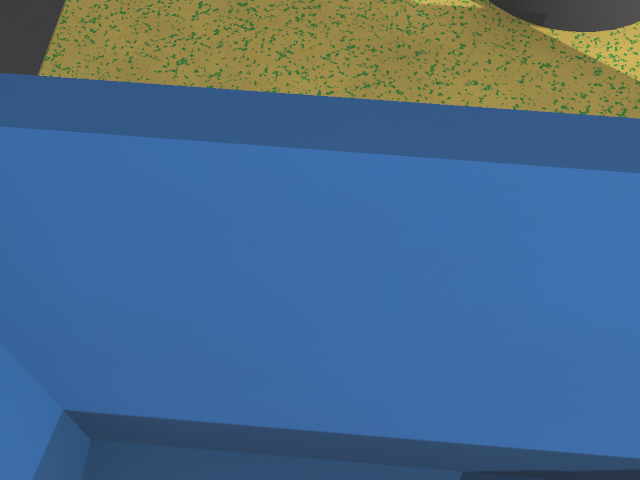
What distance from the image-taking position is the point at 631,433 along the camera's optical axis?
258 millimetres

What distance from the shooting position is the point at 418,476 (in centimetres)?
32.0

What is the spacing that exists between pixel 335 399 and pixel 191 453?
0.099 m

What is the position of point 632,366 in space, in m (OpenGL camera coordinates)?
(0.082, -0.033, -0.207)

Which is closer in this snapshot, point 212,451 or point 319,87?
point 212,451

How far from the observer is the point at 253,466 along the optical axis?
0.321 metres

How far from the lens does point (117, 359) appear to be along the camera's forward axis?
0.773 feet

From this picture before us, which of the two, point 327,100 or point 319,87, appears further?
point 319,87

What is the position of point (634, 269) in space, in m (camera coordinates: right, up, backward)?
(0.064, -0.006, -0.161)

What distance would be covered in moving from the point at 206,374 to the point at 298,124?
12.5 cm

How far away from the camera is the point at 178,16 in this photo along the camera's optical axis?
44.6 centimetres

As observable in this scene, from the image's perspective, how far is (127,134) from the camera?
5.29 inches

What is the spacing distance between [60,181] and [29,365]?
118 mm

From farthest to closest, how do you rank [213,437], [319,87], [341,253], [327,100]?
[319,87] → [213,437] → [341,253] → [327,100]

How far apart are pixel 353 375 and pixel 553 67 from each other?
0.268m

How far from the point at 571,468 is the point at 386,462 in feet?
0.235

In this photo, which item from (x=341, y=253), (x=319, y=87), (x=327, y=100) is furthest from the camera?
(x=319, y=87)

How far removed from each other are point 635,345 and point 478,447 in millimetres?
107

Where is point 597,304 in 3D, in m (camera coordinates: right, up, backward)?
(0.062, -0.014, -0.176)

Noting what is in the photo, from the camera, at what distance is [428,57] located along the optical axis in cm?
43.3

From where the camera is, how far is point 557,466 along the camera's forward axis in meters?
0.302

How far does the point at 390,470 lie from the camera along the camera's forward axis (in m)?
0.321
